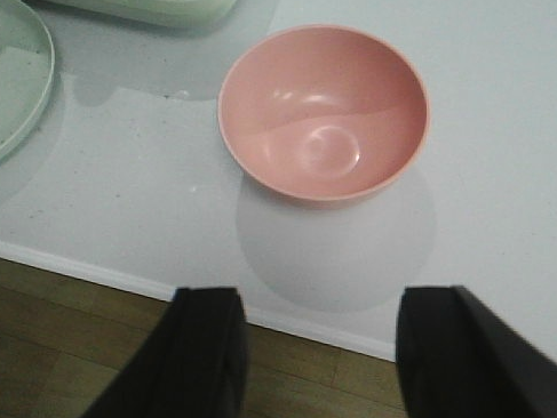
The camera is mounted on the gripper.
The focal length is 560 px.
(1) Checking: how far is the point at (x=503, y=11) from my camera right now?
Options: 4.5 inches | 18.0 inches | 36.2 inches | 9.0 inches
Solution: 18.0 inches
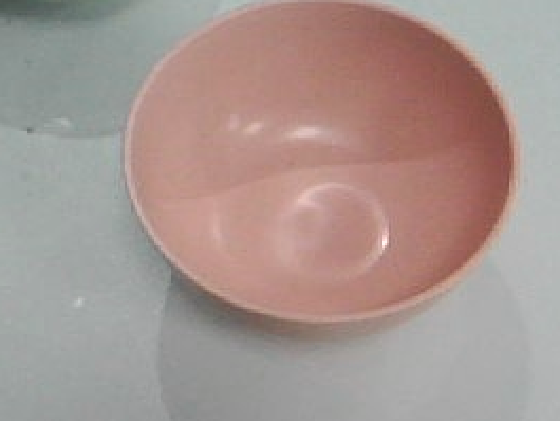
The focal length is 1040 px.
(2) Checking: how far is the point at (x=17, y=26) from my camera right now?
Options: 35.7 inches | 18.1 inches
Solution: 18.1 inches
